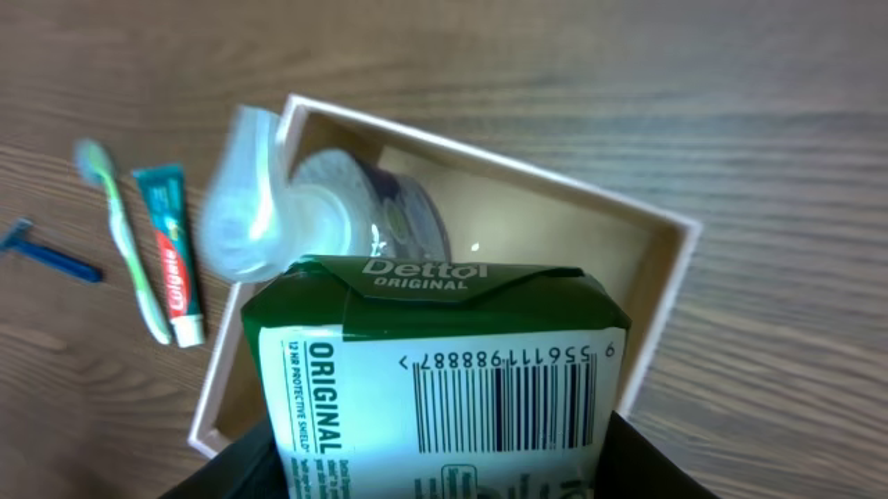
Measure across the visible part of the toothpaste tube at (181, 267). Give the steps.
Real span ≈ 14.3 cm
Opposite edges: (156, 168), (201, 343)
Span in pixels = sqrt((201 - 156)^2 + (343 - 168)^2) = 181 px
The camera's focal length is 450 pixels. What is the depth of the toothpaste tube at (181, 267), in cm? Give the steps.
Depth = focal length * real span / span in pixels = 450 * 14.3 / 181 = 35.6 cm
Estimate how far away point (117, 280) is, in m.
0.383
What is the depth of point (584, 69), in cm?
27.2
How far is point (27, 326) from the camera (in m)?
0.415
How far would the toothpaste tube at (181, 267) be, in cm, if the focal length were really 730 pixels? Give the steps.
Depth = focal length * real span / span in pixels = 730 * 14.3 / 181 = 57.7 cm
